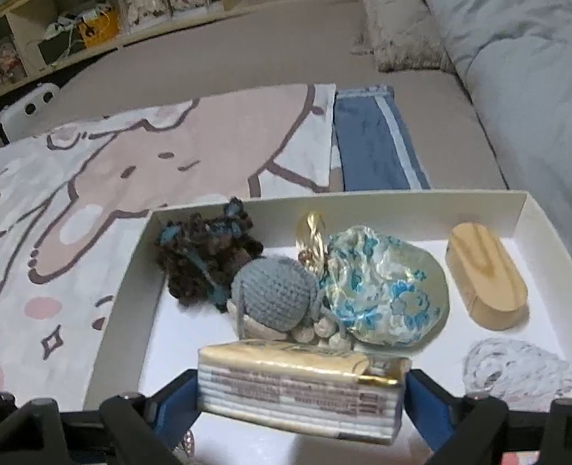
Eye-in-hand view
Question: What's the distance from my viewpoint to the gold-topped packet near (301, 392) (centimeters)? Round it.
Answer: 12 centimeters

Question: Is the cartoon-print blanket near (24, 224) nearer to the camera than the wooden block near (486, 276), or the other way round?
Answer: The wooden block

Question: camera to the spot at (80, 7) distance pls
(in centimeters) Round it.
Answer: 115 centimeters

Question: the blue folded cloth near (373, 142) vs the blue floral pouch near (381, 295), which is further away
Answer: The blue folded cloth

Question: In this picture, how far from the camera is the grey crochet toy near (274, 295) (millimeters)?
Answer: 248 millimeters

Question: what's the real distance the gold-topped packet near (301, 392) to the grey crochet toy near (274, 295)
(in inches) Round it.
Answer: 5 inches

